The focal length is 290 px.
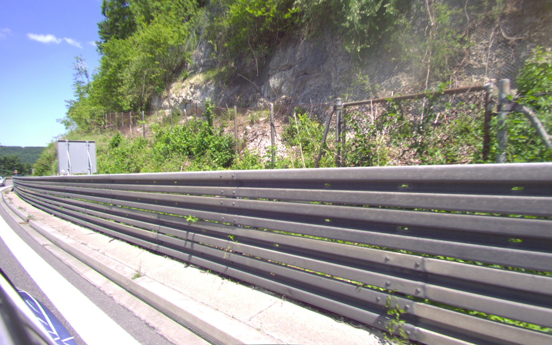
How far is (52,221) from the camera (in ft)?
28.9

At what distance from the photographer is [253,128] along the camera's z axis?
470 inches

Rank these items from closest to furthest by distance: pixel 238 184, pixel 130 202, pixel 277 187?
1. pixel 277 187
2. pixel 238 184
3. pixel 130 202

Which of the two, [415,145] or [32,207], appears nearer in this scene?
[415,145]

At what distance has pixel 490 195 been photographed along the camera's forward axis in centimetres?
177

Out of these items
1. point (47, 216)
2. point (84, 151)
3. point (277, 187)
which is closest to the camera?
point (277, 187)

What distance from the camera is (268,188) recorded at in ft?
9.81

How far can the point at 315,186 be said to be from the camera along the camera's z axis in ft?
8.61

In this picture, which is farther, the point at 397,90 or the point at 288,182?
the point at 397,90

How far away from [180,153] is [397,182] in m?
9.99

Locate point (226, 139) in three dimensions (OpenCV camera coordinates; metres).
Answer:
(-1.52, -1.06, 9.60)

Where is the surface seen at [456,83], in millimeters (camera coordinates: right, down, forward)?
(2039, -949, 3174)

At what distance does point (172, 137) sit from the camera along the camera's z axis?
13415 mm

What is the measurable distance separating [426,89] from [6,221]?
503 inches

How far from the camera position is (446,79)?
3.38 meters

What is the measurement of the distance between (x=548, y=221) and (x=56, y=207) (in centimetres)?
1185

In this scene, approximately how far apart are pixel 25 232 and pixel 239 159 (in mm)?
6034

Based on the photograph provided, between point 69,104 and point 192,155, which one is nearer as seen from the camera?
point 192,155

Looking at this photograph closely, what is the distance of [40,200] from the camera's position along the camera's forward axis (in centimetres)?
1299

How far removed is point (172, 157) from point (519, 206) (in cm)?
1082

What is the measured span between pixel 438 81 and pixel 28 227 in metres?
11.0

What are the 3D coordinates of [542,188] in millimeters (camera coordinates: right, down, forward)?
(1543, 93, 1636)

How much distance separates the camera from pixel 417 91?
357 centimetres
